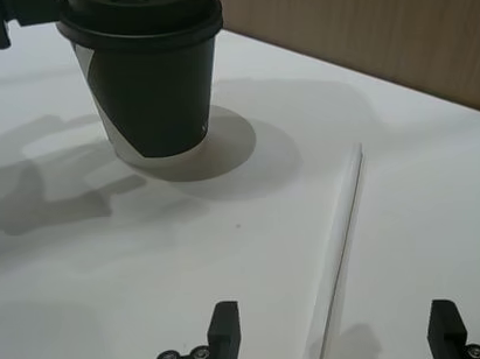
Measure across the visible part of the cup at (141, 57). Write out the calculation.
True size ≈ 7.9 cm
Edge pixels: (88, 82), (221, 21)
Apparent size = √((221 − 88)² + (82 − 21)²) = 146 px
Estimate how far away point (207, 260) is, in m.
0.247
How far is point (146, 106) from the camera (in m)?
0.256
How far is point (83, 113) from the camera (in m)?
0.334
